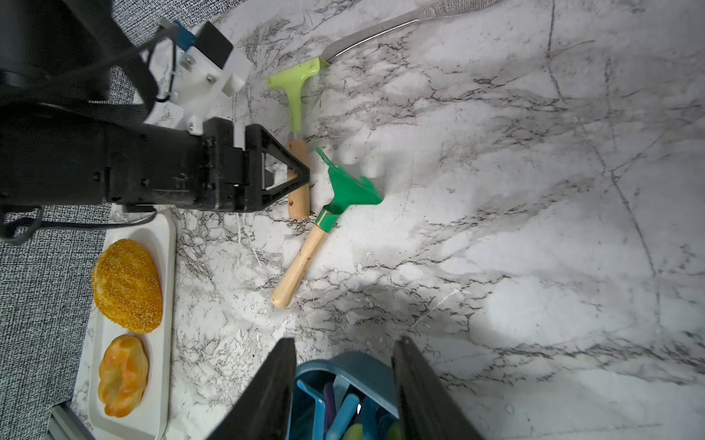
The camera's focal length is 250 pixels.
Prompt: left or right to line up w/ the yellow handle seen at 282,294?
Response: Left.

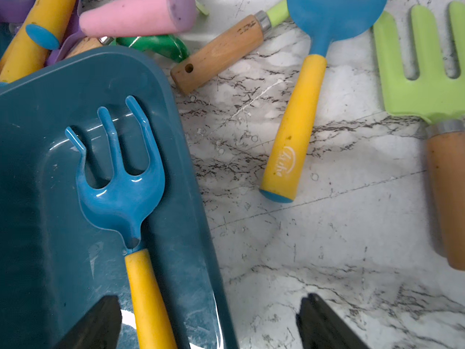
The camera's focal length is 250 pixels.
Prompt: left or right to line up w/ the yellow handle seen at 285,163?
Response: Right.

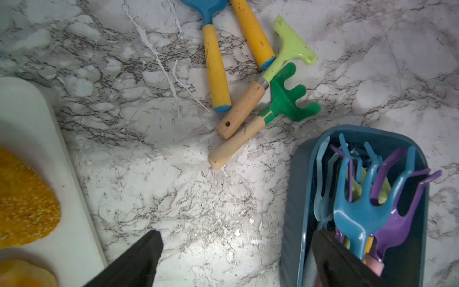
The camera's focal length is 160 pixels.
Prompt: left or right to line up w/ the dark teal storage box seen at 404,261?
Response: Right.

